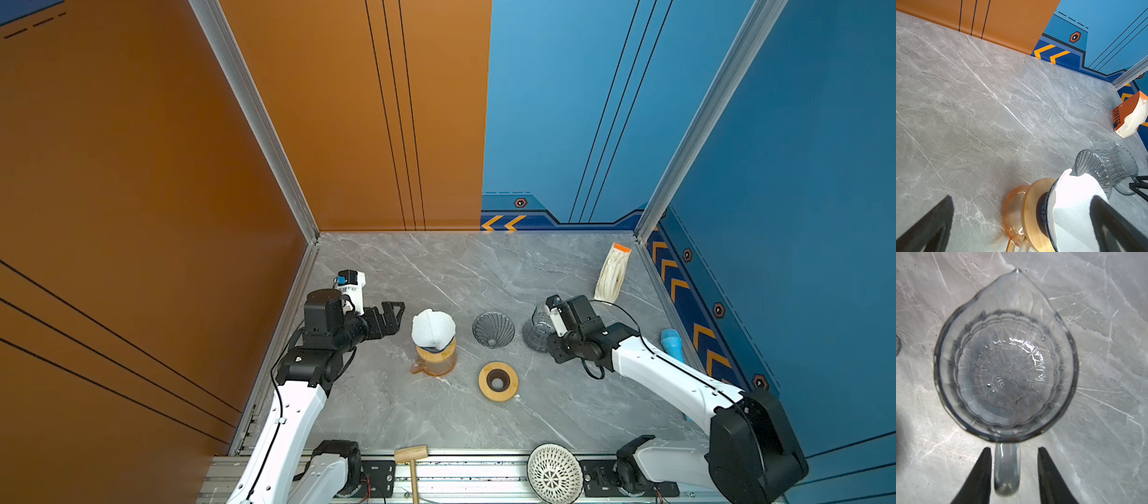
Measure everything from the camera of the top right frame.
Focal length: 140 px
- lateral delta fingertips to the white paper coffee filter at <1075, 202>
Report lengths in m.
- Right 0.080 m.
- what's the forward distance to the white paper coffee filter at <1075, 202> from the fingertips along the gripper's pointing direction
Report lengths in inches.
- 3.0 in.
